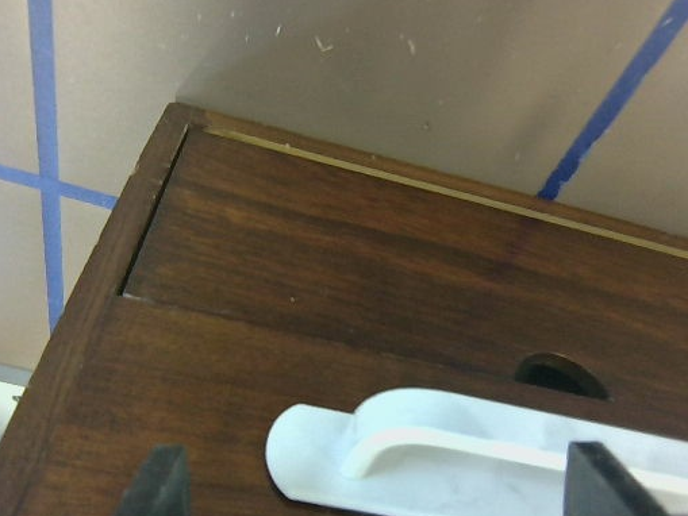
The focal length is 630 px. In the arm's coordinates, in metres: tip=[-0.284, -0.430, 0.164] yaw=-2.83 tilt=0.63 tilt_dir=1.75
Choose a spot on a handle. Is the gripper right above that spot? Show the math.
Handle: at (483, 466)
Going straight down, the gripper lands at: (396, 97)
Gap right in the picture ≈ 0.032 m
Gap up in the picture ≈ -0.029 m
Picture right, in the arm's axes = (cos(yaw), sin(yaw)) = (cos(-2.83), sin(-2.83)) = (-0.952, -0.307)
Picture up, in the arm's axes = (-sin(yaw), cos(yaw)) = (0.307, -0.952)
Move = gap right × picture right + gap up × picture up = 0.032 × (-0.952, -0.307) + (-0.029) × (0.307, -0.952) = (-0.039, 0.018) m
New position = tip + move = (-0.284, -0.430) + (-0.039, 0.018) = (-0.323, -0.412) m
Distance to move = √((-0.039)² + 0.018²) = 0.043 m
Lined up (within 0.02 m)? 0.043 ≥ 0.02, so no
